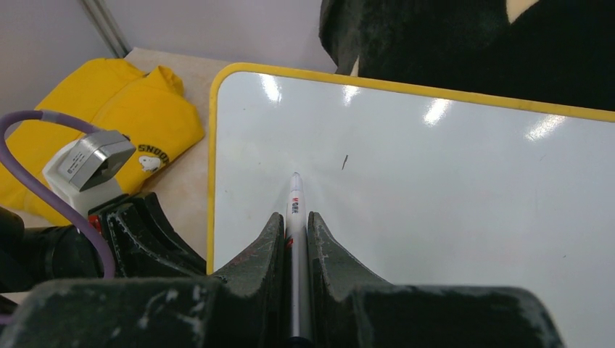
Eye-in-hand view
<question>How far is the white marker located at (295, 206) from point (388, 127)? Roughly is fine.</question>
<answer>96 mm</answer>
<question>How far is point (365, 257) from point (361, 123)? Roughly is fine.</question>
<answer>102 mm</answer>
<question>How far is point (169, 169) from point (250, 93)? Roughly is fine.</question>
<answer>316 mm</answer>
